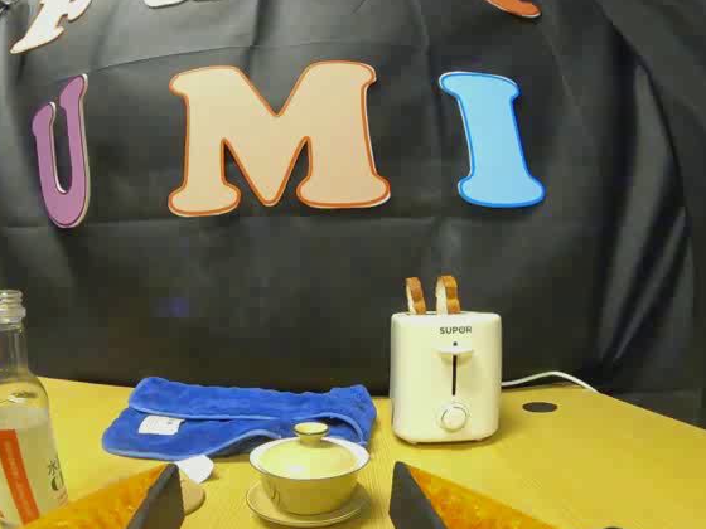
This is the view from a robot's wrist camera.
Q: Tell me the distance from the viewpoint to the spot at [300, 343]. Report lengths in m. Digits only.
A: 0.66
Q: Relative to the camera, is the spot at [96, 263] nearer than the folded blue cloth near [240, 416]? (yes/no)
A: no
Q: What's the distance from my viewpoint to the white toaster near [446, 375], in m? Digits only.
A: 0.42
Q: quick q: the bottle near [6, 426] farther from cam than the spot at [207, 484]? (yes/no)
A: no
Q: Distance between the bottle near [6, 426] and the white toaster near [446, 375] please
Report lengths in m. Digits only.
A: 0.41
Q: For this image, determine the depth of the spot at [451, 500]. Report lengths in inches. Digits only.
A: 4
